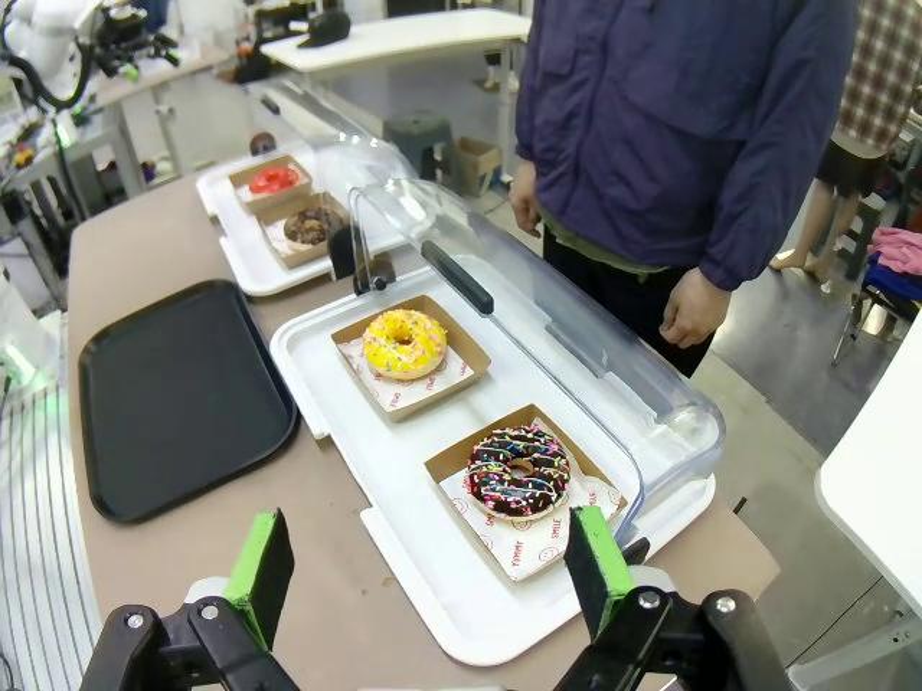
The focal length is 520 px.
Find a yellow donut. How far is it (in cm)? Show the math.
Position in the image: (405, 344)
Edge pixels: (363, 344), (445, 344)
Size in pixels = 445 − 363 = 82 px
Actual size ≈ 9.2 cm
Depth = focal length × actual size / size in pixels = 520 × 9.2 / 82 = 58.3 cm
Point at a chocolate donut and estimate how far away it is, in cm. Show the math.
Position in the image: (526, 449)
Edge pixels: (464, 478), (570, 468)
Size in pixels = √((570 − 464)² + (478 − 468)²) = 106 px
Actual size ≈ 9.6 cm
Depth = focal length × actual size / size in pixels = 520 × 9.6 / 106 = 47.1 cm
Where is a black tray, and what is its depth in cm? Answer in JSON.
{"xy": [188, 403], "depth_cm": 56.4}
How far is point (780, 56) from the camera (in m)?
0.40
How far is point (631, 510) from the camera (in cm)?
32.4
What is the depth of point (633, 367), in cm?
37.8
